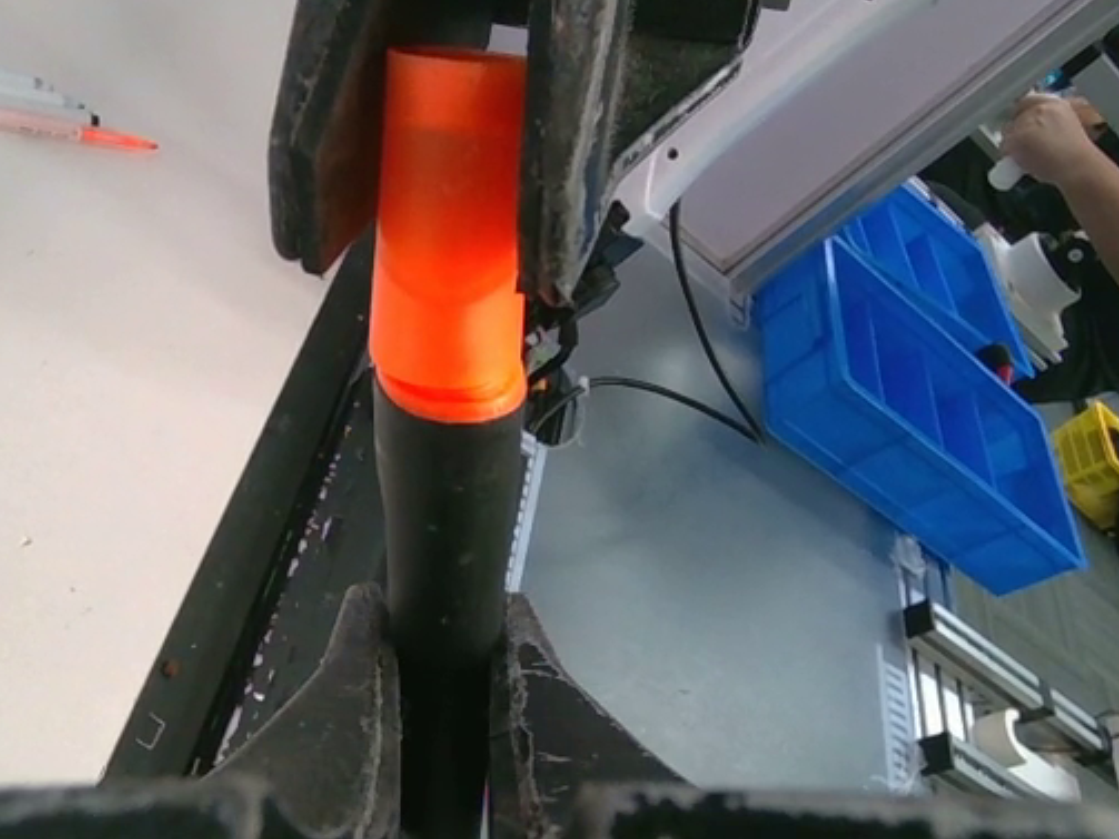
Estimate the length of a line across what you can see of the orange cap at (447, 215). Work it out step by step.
Physical span ≈ 3.6 cm
Edge pixels: (447, 52), (447, 421)
Span in the image = 421 − 52 = 369 px
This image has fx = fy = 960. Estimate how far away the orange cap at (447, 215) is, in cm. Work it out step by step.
Depth = focal length × physical span / span in the image = 960 × 3.6 / 369 = 9.4 cm
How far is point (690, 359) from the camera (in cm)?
80.0
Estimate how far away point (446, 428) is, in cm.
10.3
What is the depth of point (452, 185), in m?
0.095
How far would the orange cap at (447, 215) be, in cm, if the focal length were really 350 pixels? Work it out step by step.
Depth = focal length × physical span / span in the image = 350 × 3.6 / 369 = 3.4 cm
